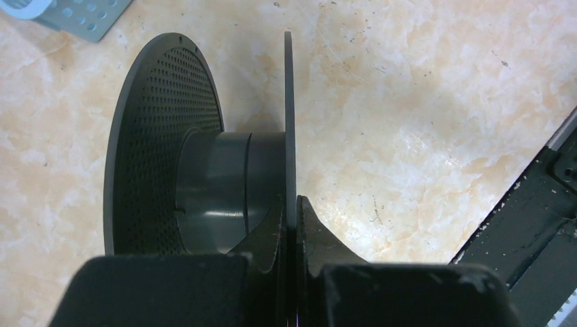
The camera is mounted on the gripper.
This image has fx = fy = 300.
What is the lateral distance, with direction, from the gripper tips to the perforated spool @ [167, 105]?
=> Left: 6.6 centimetres
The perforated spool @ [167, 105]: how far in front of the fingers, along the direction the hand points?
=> 3.9 centimetres
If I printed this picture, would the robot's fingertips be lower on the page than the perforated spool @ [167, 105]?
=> Yes
